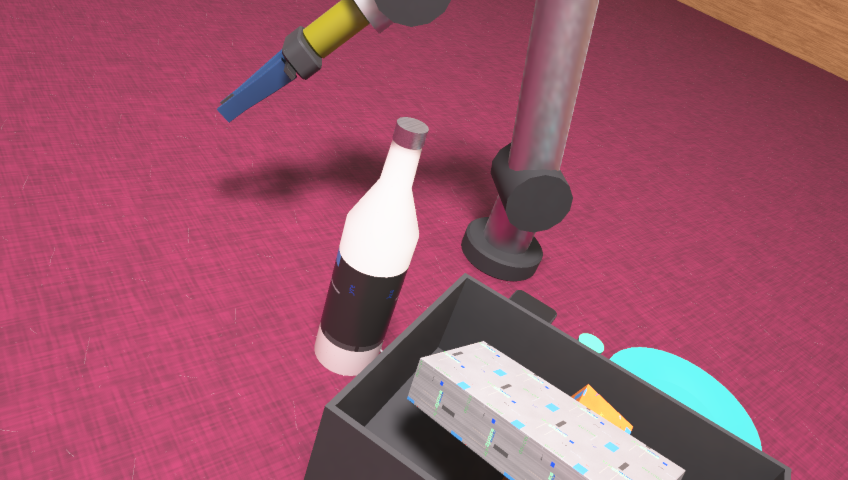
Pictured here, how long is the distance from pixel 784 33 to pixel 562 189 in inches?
131.53

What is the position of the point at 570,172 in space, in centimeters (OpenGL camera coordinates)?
(31.4, 14.5, -130.6)

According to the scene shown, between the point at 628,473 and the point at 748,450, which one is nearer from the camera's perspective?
the point at 628,473

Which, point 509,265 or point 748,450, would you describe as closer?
point 748,450

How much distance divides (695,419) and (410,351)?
11.80 inches

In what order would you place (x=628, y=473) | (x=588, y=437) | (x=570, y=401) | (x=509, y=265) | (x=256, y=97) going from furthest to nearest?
1. (x=509, y=265)
2. (x=256, y=97)
3. (x=570, y=401)
4. (x=588, y=437)
5. (x=628, y=473)

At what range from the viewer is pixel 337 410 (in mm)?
503

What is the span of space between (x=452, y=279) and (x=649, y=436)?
344mm

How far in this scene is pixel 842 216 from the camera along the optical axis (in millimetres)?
1554

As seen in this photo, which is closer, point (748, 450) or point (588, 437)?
point (588, 437)

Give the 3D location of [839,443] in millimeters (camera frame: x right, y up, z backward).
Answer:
(571, -280, -837)

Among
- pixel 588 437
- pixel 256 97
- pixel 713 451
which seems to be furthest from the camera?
pixel 256 97

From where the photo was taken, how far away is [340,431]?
0.506 m

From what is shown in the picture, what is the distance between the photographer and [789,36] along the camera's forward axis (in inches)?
133.80

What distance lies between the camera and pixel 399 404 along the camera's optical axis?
67.6 centimetres

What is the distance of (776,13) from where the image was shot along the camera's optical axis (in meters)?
3.430

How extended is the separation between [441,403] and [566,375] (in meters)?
0.188

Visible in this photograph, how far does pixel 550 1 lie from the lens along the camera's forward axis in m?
0.712

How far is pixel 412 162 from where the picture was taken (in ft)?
1.843

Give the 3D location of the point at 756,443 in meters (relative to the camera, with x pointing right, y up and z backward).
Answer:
(0.418, -0.256, -0.765)

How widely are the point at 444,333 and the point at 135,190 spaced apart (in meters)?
0.477

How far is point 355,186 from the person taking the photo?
1020mm

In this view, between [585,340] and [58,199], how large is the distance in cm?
68.7
